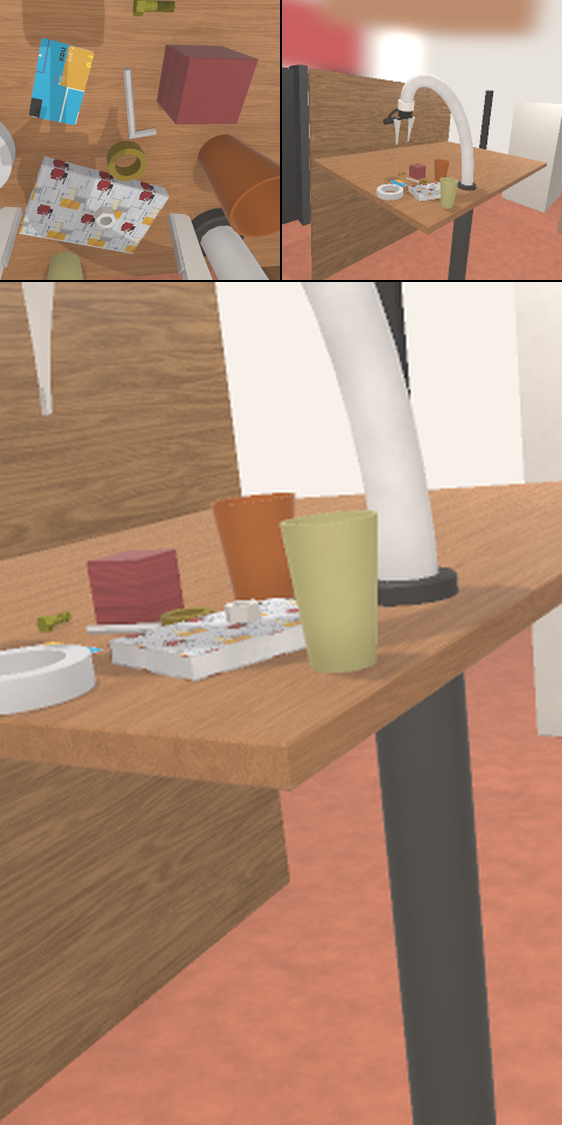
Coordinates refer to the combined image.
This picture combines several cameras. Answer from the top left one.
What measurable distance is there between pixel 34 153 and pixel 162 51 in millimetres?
187

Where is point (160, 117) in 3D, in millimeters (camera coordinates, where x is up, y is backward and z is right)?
(28, -325, 23)

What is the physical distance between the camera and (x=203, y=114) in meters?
0.263

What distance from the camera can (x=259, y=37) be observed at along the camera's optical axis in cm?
30.6

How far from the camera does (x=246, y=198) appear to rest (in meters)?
0.346

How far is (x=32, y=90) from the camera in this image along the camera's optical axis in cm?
27.0

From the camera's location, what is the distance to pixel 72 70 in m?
0.270

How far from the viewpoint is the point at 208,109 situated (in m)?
0.261

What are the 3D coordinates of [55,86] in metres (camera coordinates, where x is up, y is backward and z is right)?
(0.057, -0.274, -0.090)

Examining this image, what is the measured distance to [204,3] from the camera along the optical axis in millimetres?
274

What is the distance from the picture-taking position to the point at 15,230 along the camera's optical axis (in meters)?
0.100

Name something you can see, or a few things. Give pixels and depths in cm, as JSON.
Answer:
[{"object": "hex key", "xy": [131, 110], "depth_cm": 30.2}, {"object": "nut", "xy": [106, 220], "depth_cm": 35.5}, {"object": "bolt", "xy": [152, 6], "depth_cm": 25.0}, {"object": "cup", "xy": [246, 173], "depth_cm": 28.4}, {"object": "cube", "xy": [204, 84], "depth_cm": 24.7}, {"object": "card", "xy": [60, 81], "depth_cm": 27.3}]
